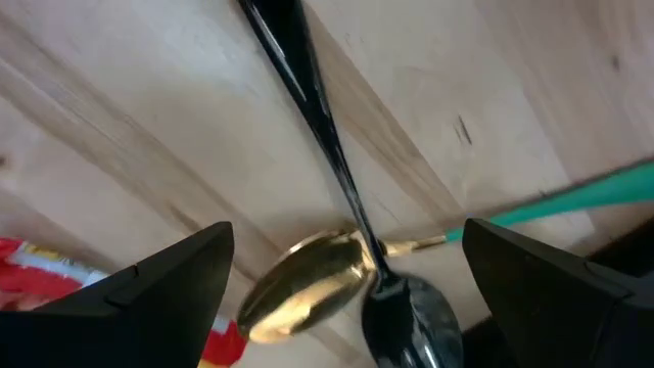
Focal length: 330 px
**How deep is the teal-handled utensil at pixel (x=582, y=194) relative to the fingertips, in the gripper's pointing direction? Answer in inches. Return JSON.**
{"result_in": 1.6}

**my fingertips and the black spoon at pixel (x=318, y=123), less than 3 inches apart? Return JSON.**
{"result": true}

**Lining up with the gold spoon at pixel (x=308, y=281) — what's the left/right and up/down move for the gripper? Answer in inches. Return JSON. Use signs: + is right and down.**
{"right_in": -0.7, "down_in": 1.1}

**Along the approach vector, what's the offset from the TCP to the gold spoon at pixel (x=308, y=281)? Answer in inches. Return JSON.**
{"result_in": 0.6}

